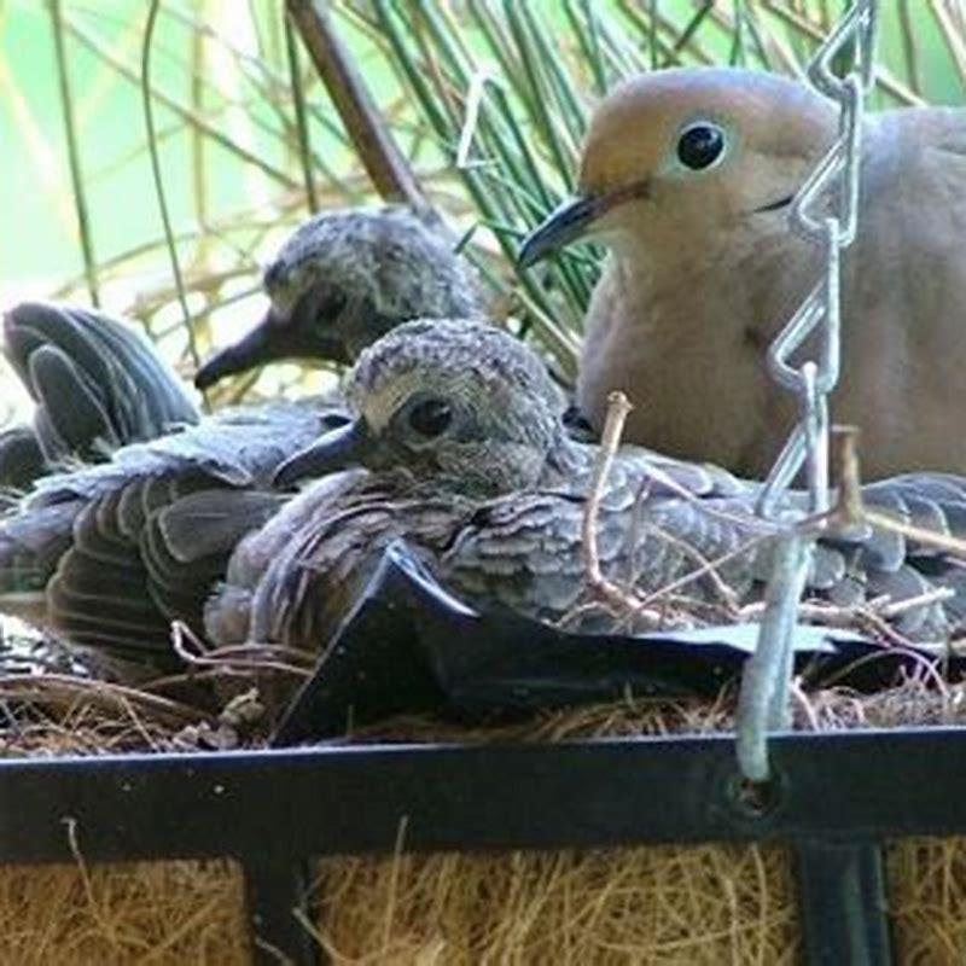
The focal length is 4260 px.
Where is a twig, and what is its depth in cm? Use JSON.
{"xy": [593, 512], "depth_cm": 66.8}
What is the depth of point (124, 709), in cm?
74.3
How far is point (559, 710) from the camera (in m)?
0.636
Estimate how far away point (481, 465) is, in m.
0.810
